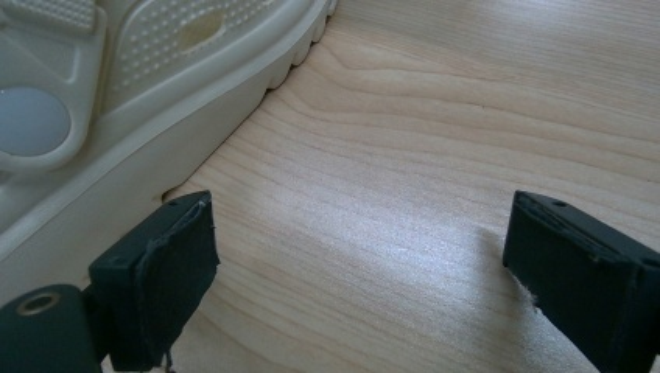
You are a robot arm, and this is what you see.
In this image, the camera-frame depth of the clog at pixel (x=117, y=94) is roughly 9.3 cm.
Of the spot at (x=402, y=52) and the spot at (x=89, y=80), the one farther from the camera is the spot at (x=402, y=52).
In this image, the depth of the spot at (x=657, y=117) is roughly 11.8 cm.
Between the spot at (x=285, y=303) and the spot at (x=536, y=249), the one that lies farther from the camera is the spot at (x=285, y=303).
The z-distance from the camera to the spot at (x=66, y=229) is 9.4 cm.
